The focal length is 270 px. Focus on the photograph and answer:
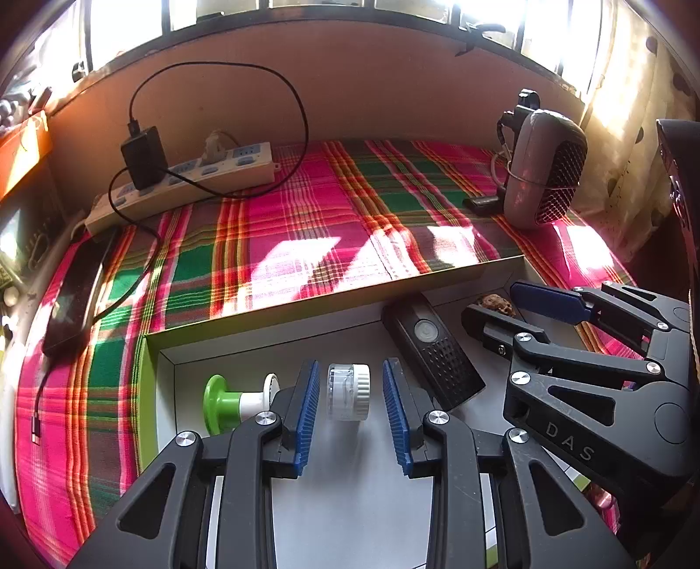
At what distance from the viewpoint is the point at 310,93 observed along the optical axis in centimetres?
29.2

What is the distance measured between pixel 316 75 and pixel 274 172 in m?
0.162

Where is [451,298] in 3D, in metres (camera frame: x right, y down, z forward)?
(0.066, 0.001, 0.167)

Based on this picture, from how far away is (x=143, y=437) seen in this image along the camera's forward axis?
81 mm

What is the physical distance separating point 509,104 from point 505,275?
41.5 centimetres

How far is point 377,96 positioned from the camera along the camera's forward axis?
1.029 ft

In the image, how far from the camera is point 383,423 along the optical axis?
126 millimetres

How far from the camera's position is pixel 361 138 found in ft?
1.192

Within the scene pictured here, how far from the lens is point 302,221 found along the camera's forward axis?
0.740 ft

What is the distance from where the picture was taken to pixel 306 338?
15.2 cm

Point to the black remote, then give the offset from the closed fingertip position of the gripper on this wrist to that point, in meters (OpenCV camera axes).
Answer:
[431,349], offset (0.040, -0.009, -0.003)

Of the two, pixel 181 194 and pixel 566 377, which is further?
pixel 181 194

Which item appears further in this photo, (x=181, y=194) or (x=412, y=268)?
(x=181, y=194)

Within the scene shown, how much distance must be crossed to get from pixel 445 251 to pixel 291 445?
0.187 m

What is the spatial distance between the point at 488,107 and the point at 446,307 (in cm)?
42.0

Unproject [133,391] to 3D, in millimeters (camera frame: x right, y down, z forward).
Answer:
(-137, 59, 122)

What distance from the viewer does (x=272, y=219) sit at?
22.5 centimetres

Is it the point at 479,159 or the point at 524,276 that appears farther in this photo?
the point at 479,159
